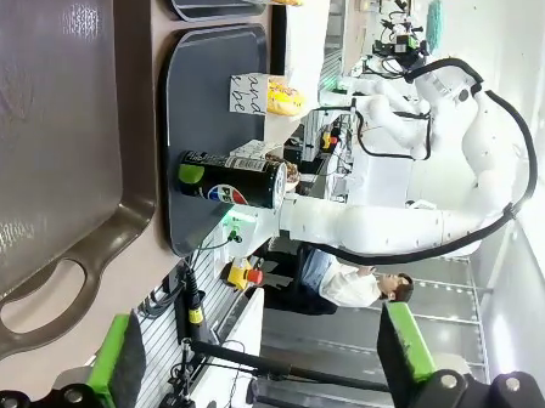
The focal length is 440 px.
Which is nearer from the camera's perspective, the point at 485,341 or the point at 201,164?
the point at 201,164

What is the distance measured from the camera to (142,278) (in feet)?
1.48

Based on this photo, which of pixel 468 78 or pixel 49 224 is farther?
pixel 468 78

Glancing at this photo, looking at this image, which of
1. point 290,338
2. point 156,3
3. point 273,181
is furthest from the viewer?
point 290,338

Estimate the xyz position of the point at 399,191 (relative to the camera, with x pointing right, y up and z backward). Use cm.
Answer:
(72.2, 6.6, -243.5)

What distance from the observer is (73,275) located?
0.32 meters

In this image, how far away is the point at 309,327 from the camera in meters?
3.45

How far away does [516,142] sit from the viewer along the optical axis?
93.5 centimetres

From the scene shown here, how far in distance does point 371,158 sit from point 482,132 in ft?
4.81

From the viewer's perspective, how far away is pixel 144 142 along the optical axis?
1.197 feet

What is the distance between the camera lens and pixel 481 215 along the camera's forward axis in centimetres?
86.9

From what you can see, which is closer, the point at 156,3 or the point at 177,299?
the point at 156,3

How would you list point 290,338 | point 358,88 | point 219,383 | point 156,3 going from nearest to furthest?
point 156,3 < point 219,383 < point 358,88 < point 290,338

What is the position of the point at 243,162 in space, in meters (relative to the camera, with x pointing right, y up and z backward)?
(-0.030, 0.044, -0.464)

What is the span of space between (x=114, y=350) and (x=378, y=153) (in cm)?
238.5

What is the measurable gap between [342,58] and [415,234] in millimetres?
1300

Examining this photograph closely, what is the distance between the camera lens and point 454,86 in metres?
1.00

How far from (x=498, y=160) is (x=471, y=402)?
3.143 feet

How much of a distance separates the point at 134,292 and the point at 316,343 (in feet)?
10.31

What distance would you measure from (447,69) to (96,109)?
0.92m

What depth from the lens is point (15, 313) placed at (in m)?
0.26

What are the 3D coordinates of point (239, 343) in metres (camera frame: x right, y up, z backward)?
(-0.088, -0.391, -1.194)

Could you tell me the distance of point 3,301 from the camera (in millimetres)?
249
